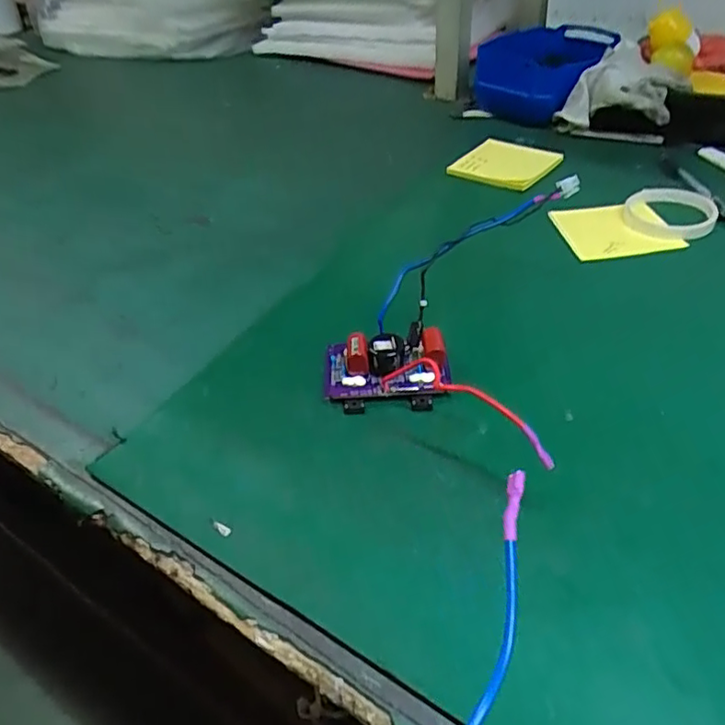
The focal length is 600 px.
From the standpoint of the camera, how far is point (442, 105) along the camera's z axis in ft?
3.269

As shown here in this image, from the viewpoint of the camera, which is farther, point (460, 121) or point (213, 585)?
point (460, 121)

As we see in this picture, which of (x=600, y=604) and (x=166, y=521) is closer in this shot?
(x=600, y=604)

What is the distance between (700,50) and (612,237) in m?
0.468

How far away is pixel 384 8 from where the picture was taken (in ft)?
3.636

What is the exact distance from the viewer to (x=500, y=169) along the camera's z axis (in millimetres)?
768

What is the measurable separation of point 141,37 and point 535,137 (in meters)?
0.950

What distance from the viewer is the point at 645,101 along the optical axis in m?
0.749

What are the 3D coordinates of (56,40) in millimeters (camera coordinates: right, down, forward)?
(-737, -776, 1417)

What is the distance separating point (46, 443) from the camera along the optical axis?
46.2 cm

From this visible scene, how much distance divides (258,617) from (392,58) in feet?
4.254

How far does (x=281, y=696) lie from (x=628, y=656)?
595 mm

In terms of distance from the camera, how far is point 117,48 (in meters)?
1.403

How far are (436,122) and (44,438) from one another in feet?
2.665

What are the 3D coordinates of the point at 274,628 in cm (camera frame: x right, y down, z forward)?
(-5.0, 15.0, 33.9)

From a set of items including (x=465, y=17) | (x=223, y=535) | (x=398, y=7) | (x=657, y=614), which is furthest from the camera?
(x=398, y=7)

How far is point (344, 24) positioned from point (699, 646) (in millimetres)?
1188

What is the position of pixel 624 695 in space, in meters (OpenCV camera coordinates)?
(0.131, 0.166, 0.303)

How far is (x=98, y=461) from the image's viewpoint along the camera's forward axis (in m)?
0.435

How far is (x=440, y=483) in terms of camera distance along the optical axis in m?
0.403

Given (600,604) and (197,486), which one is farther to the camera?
(197,486)

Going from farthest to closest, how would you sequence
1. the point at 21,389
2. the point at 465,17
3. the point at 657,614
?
1. the point at 465,17
2. the point at 21,389
3. the point at 657,614

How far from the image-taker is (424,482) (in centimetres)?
40.4
